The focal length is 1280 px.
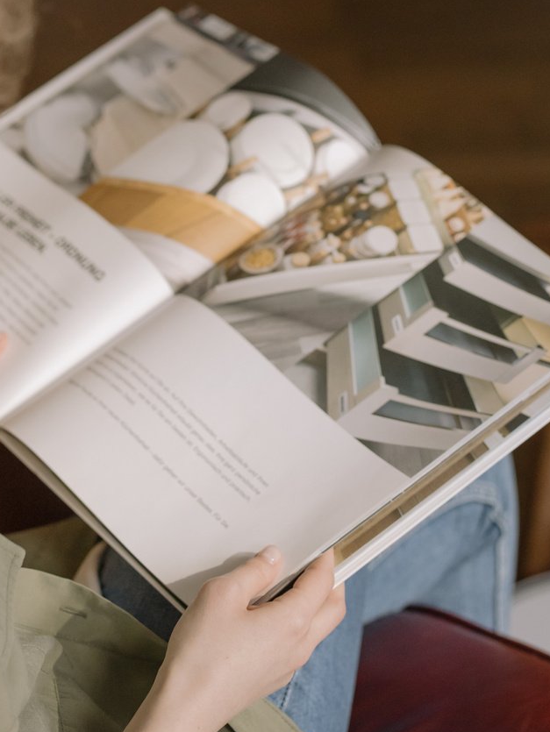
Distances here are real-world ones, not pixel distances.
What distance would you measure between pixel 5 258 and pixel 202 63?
0.81ft

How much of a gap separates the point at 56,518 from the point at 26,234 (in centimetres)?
23

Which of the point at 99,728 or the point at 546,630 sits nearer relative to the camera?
the point at 99,728

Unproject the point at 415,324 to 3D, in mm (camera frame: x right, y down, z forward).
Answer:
(97, -29, 894)

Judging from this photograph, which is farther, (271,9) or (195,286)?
(271,9)

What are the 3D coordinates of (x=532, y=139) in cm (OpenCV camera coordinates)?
(44, -39, 223)

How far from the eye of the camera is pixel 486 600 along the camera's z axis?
110cm

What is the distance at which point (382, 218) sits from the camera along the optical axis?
0.96 meters

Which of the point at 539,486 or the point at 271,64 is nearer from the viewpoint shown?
the point at 271,64

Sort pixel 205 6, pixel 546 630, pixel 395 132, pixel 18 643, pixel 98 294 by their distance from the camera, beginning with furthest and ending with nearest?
pixel 205 6 → pixel 395 132 → pixel 546 630 → pixel 98 294 → pixel 18 643

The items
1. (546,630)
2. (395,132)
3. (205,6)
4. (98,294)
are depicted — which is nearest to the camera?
(98,294)

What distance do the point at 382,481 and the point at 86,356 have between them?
0.26 metres

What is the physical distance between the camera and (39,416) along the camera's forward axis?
864mm

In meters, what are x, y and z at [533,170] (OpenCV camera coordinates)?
(0.43, -0.33, 2.17)

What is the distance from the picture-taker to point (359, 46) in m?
2.53

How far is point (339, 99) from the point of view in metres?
1.04

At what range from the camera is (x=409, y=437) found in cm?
81

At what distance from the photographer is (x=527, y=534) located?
156 centimetres

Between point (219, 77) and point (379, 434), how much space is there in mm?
389

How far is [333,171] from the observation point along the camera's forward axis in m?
1.01

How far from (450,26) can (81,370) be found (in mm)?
1856

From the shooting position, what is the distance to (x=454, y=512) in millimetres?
1030

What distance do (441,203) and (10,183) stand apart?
35 centimetres
